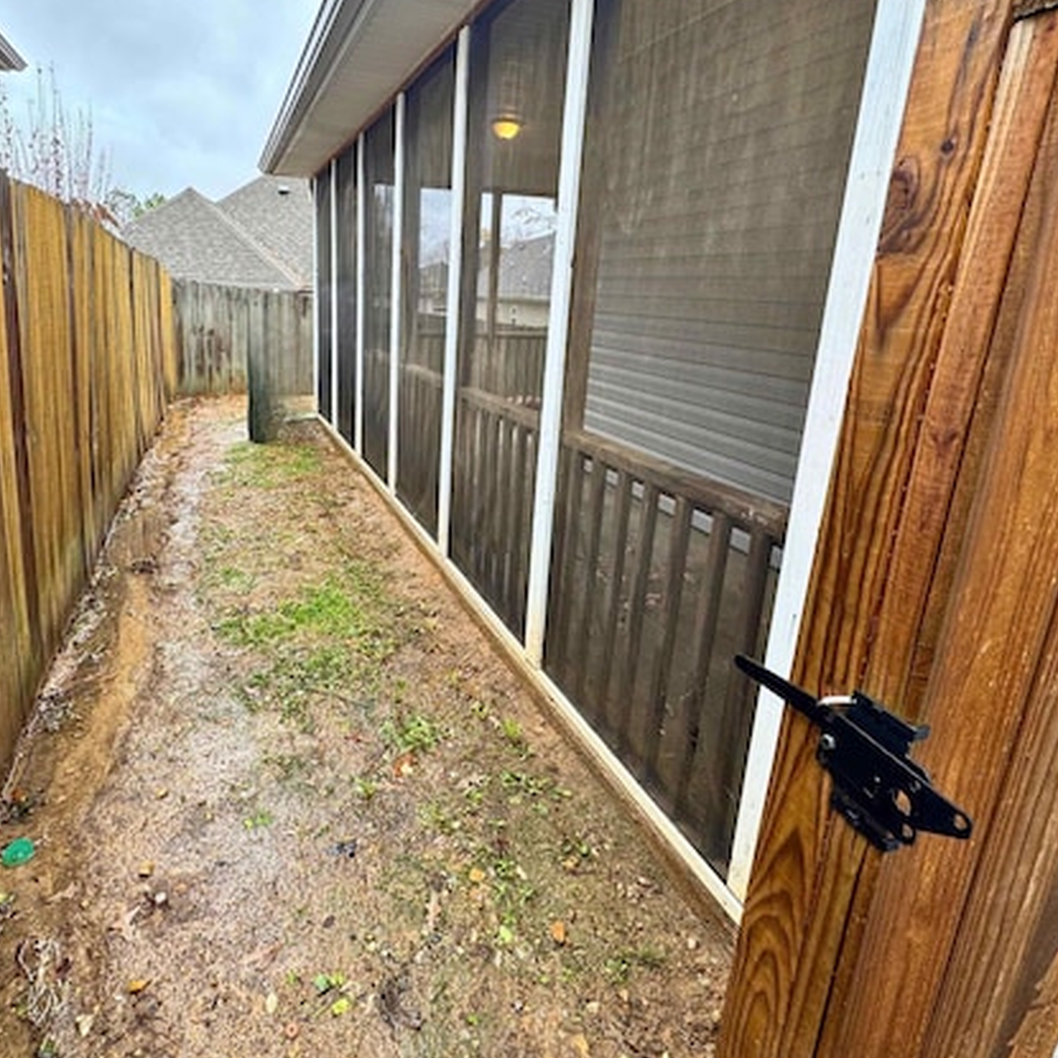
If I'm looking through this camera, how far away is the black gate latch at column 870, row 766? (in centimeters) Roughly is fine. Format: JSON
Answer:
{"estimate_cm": 53}
